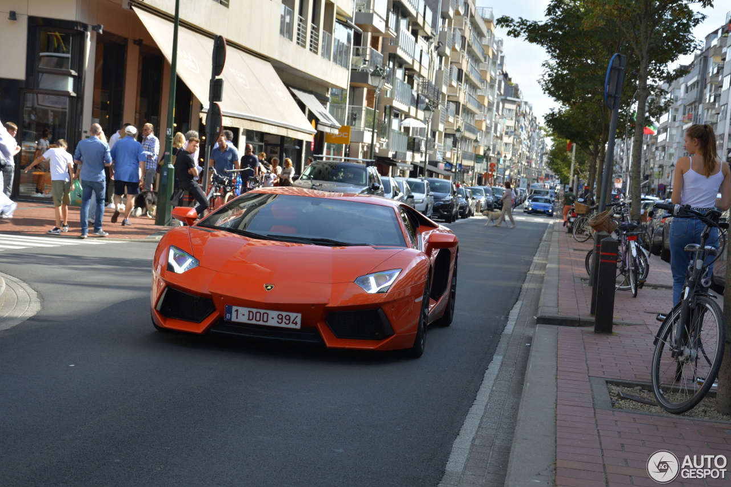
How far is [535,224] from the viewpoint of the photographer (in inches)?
1755

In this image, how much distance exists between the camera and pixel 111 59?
22.3 m

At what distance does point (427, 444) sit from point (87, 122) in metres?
18.0

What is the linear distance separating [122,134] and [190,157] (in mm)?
3240

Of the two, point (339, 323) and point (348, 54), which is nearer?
point (339, 323)

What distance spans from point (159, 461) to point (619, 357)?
464cm

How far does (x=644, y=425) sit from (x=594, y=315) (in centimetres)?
462

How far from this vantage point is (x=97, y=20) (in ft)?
68.5

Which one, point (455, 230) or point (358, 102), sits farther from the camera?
point (358, 102)

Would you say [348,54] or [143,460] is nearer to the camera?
[143,460]

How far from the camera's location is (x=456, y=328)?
901cm

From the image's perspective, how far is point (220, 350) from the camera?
6.66 meters

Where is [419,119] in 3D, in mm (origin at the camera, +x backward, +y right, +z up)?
(-71255, 4322, 9999)

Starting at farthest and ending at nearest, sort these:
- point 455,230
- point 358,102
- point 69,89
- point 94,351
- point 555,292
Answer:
point 358,102 → point 455,230 → point 69,89 → point 555,292 → point 94,351

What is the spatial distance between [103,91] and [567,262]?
39.8ft

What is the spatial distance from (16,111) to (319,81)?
18350 mm

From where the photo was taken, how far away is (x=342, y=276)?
6508mm

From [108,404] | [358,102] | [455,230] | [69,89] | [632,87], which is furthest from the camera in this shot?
[358,102]

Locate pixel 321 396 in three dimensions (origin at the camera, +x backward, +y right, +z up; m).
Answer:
(-5.53, -0.27, -0.96)

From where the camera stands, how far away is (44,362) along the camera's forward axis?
5905 mm

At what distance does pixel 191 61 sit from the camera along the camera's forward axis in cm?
2248

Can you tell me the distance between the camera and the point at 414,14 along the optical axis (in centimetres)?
6282

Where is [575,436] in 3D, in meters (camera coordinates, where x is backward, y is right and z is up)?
(-4.84, 1.15, -1.05)
